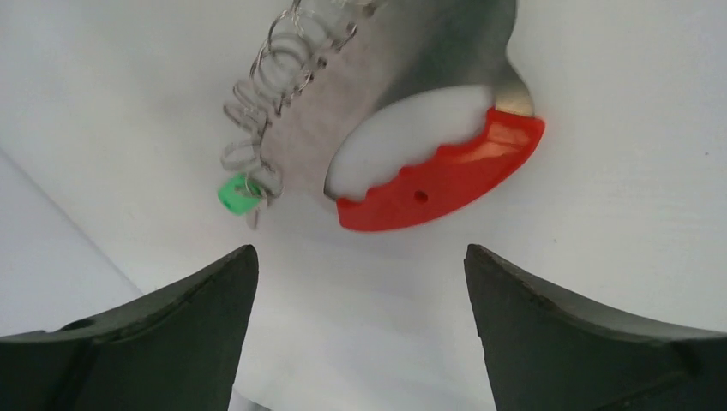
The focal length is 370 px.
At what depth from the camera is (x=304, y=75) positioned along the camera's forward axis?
0.516ft

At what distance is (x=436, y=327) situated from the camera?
0.239m

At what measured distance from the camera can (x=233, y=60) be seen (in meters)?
0.169

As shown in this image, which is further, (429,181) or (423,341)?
(423,341)

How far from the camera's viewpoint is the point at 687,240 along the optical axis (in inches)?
5.10

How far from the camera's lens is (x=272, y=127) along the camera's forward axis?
18.7 centimetres

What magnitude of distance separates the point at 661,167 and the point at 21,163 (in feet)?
1.818

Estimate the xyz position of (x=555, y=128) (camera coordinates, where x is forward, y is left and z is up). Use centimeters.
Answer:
(12.5, -6.5, 2.7)

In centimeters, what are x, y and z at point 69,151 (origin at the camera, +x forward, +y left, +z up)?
(32.3, 26.2, 4.9)

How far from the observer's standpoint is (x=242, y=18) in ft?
0.502

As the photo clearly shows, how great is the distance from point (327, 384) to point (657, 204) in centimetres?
38.4

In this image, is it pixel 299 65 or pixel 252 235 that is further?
pixel 252 235

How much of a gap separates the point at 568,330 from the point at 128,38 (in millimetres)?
234

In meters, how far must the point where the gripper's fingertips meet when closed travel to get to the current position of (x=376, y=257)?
0.071

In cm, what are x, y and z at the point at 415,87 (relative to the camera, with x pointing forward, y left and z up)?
(13.8, -1.9, 4.5)

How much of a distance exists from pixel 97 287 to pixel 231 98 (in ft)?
1.483

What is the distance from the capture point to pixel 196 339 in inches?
3.69

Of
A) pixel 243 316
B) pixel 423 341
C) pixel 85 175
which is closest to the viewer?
pixel 243 316

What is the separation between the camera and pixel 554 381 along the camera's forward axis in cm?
7.9

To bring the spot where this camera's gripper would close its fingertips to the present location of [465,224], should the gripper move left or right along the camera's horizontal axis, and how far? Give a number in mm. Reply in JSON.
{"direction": "right", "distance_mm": 48}

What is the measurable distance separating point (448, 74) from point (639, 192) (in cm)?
7.8

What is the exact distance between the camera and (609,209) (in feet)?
0.443

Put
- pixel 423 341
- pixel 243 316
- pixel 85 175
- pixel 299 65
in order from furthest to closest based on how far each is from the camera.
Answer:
pixel 85 175 → pixel 423 341 → pixel 299 65 → pixel 243 316

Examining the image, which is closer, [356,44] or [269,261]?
[356,44]

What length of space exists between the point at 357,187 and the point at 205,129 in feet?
0.326

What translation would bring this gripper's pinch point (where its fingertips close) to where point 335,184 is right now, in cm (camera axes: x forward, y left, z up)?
(4.4, 1.4, 3.0)

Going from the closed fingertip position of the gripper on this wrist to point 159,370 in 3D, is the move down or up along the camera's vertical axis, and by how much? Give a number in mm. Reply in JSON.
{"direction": "down", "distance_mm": 17}
